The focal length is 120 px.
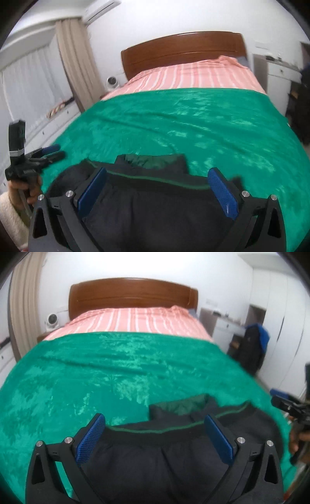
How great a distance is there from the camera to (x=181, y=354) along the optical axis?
0.704 m

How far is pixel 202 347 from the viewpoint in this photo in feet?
2.861

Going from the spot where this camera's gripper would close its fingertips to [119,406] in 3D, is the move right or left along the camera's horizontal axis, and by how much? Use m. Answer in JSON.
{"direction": "left", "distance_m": 0.110}

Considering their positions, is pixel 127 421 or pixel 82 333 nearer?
pixel 127 421

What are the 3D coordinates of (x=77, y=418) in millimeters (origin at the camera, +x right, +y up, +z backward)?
(-233, -117, -296)

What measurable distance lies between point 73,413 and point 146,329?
0.948 m

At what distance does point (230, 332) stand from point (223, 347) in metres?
0.291

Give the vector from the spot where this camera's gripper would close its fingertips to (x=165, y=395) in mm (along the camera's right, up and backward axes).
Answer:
(38, -21, -284)

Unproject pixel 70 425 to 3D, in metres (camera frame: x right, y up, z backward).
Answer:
(-0.246, -0.135, -0.271)

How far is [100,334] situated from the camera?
2.709 feet

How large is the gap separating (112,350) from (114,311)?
3.184 ft

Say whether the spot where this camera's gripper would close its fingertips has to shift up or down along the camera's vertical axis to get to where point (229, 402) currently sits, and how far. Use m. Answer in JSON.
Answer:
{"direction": "down", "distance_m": 0.056}

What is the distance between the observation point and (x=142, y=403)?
1.239 feet

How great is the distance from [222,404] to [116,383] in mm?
412

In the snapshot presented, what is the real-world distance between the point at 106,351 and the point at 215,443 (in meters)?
0.648

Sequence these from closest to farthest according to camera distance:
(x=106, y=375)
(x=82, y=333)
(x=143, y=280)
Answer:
(x=106, y=375) → (x=82, y=333) → (x=143, y=280)

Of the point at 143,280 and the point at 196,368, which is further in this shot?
the point at 143,280

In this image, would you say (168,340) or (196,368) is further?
(168,340)

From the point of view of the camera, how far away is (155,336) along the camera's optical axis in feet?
3.011

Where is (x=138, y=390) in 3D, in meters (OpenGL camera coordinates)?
(-0.055, -0.038, -0.422)

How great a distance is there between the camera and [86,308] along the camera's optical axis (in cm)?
135.0

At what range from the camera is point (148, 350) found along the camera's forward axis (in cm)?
68.7

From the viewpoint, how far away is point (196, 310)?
1.679 meters

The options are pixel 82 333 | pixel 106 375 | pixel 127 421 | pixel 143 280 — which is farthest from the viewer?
pixel 143 280

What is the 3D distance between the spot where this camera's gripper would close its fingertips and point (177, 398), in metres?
0.286

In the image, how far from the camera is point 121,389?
0.417 m

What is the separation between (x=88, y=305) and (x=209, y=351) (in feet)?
5.736
